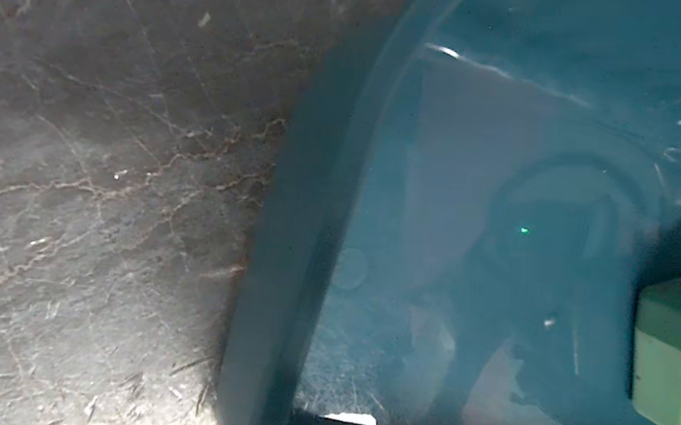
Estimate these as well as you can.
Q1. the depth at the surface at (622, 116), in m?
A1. 0.201 m

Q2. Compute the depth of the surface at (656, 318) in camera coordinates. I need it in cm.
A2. 21.5 cm

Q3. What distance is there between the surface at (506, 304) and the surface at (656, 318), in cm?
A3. 5.3 cm

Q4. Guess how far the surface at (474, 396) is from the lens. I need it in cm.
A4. 20.2 cm

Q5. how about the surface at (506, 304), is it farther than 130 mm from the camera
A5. Yep

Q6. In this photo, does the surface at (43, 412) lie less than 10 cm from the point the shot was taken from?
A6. Nope

